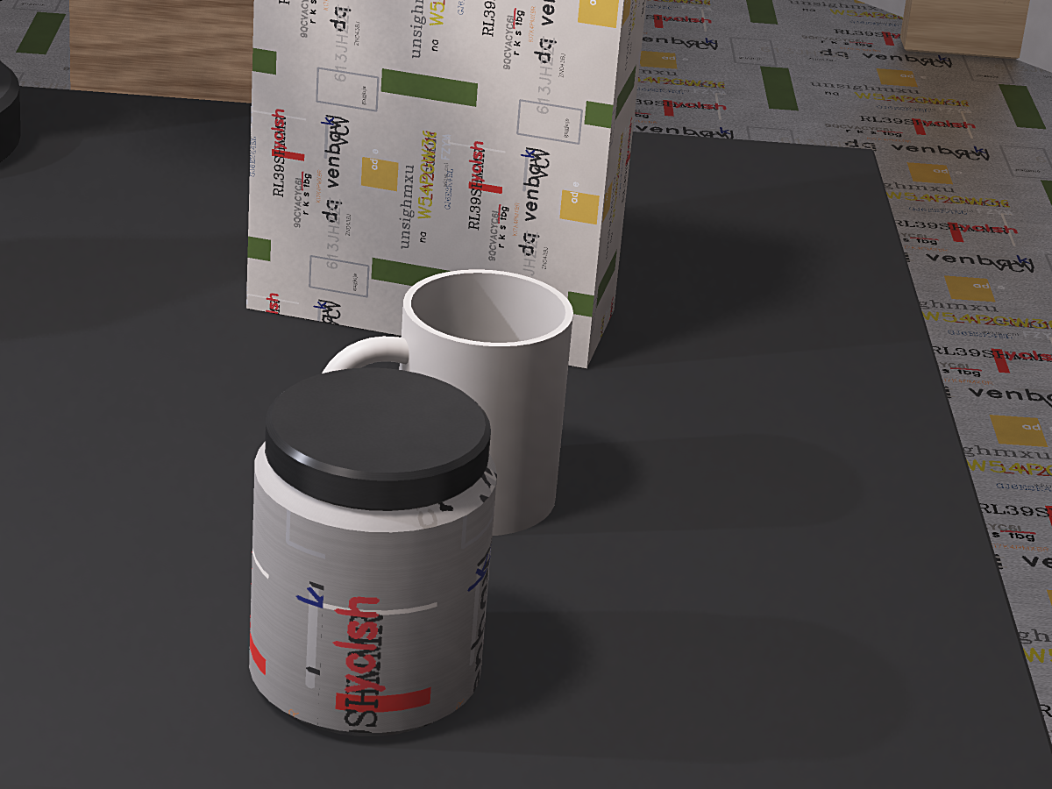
Which of these is closer to the viewer: the surface at (218, 344) or the jar at (371, 550)?
=> The jar at (371, 550), I think.
How far away does the surface at (629, 145) sit from the point where this was shot in cm?
=> Its depth is about 113 cm.
How far off is the surface at (480, 220) from whoever took this picture in cm?
=> It's roughly 110 cm from the lens.
Measured from the camera, is the surface at (389, 365) farther than the surface at (345, 696)?
=> Yes.
What is the distance between the camera and the surface at (428, 48) in cm?
=> About 107 cm.
Depth estimate for the surface at (842, 436), please. In cm, please.
=> About 109 cm.
